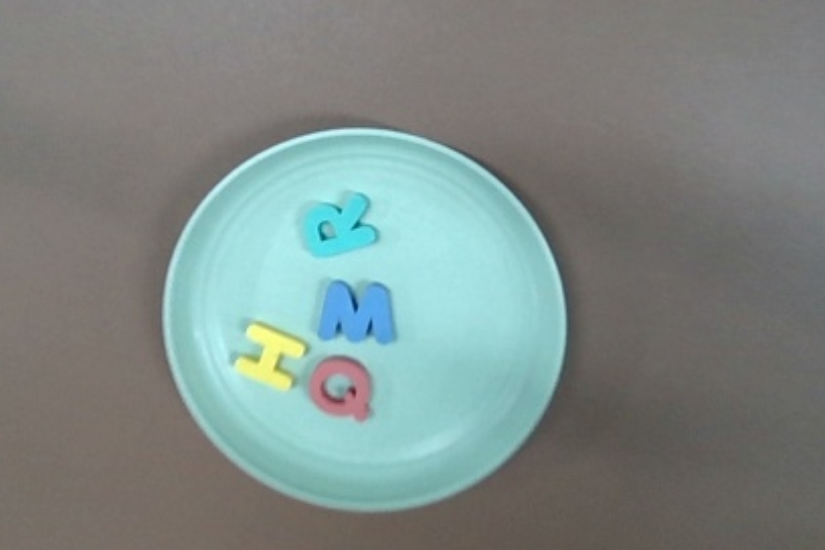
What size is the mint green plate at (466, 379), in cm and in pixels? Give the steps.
Physical size ≈ 19.9 cm
Edges: (164, 320), (565, 320)
Size in the image = 565 − 164 = 401 px
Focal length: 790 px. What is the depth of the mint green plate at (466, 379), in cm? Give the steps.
Depth = focal length × physical size ÷ size in the image = 790 × 19.9 ÷ 401 = 39.2 cm
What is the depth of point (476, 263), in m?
0.397
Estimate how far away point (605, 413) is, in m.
0.421
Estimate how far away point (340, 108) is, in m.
0.384
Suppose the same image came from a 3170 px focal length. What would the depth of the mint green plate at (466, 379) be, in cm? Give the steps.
Depth = focal length × physical size ÷ size in the image = 3170 × 19.9 ÷ 401 = 157.3 cm
